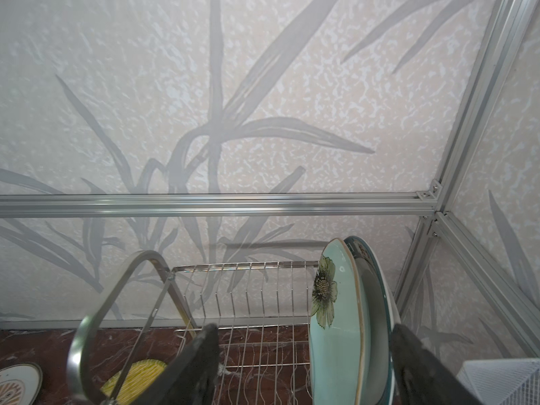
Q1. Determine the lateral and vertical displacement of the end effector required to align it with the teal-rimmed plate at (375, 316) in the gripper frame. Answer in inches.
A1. right: 3, down: 4

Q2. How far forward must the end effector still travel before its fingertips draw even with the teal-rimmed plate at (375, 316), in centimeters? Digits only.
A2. 8

